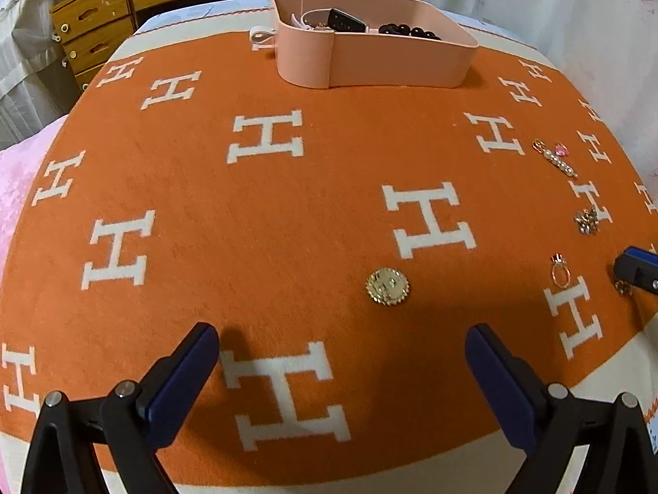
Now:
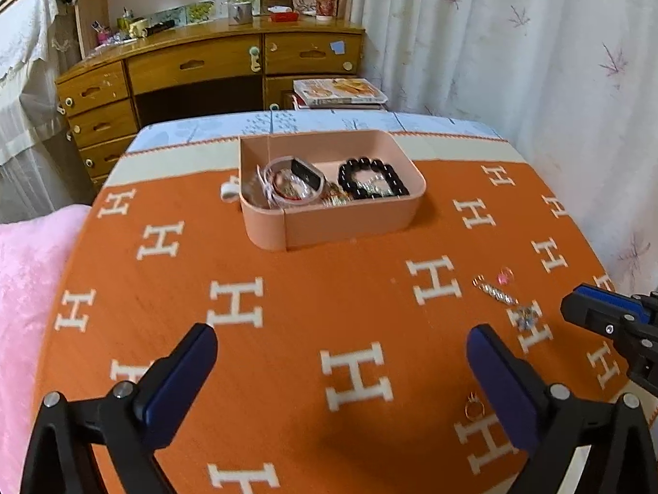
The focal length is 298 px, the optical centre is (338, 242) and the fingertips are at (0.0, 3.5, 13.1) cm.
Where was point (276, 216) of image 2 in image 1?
[324, 36]
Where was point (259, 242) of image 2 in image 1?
[295, 79]
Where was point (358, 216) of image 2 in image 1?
[412, 57]
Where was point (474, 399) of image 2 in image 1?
[560, 261]
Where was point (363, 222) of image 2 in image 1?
[417, 64]
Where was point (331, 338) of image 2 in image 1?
[391, 175]
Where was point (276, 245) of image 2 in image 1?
[317, 79]
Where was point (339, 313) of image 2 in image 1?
[399, 148]
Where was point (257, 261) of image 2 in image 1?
[294, 96]
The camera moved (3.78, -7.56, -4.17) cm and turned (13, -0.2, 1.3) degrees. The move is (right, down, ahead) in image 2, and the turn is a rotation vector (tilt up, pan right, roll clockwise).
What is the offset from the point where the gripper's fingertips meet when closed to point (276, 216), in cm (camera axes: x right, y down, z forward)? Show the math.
Match in image 1: (324, 36)
Lens distortion: too large to triangulate
Depth ≈ 23.4 cm
Right of the camera = (x − centre x) × depth / focal length = (276 − 338) × 23.4 / 298 = -4.9 cm
Down from the camera = (y − centre y) × depth / focal length = (216 − 242) × 23.4 / 298 = -2.0 cm
Offset = (right, down, depth) − fingertips = (-4.9, -2.0, 23.4) − (0.0, 3.5, 13.1) = (-4.9, -5.5, 10.3) cm
Would closing now pinch that exact spot? no
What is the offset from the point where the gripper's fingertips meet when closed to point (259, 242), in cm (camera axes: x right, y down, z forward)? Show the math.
Match in image 1: (295, 79)
Lens distortion: too large to triangulate
Depth ≈ 26.4 cm
Right of the camera ≈ -7.2 cm
Down from the camera ≈ 0.0 cm
Offset = (right, down, depth) − fingertips = (-7.2, 0.0, 26.4) − (0.0, 3.5, 13.1) = (-7.2, -3.5, 13.3) cm
Would closing now pinch that exact spot? no
